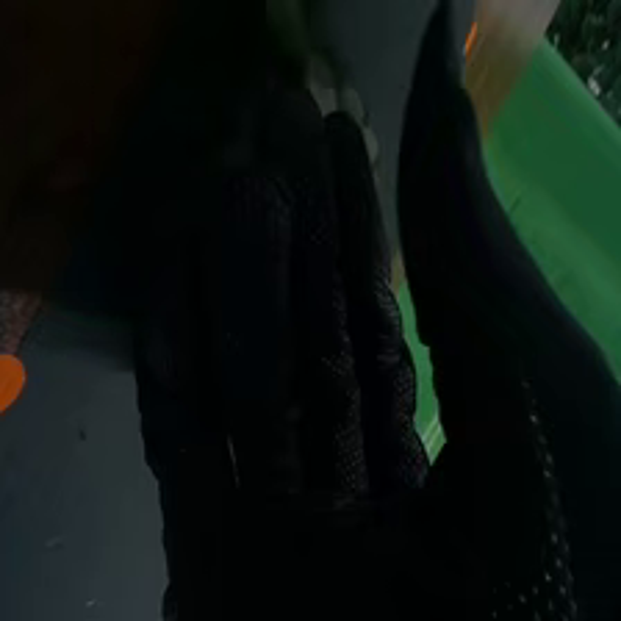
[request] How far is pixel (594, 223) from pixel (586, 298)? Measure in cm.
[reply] 14.7 cm
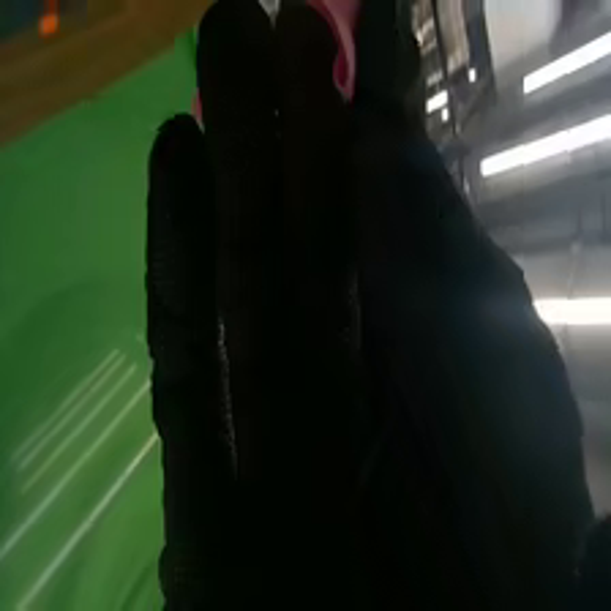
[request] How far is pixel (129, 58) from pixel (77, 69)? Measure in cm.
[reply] 6.9 cm
